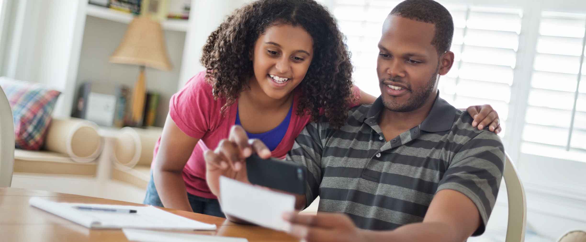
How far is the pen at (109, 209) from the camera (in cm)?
102.5
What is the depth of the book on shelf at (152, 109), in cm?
366.2
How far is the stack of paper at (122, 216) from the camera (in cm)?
96.8
